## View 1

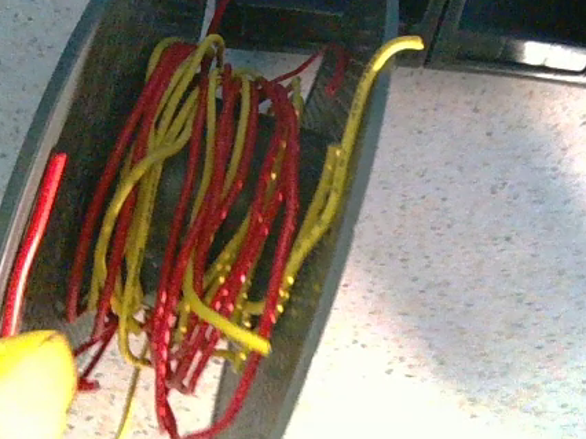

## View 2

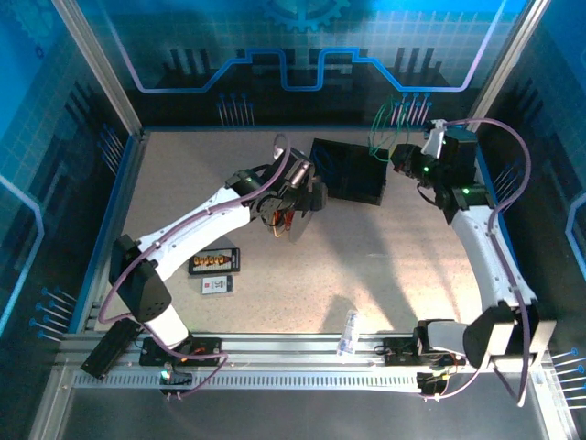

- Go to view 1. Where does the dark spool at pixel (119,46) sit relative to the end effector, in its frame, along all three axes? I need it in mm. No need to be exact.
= left: 51; up: 41; forward: 58
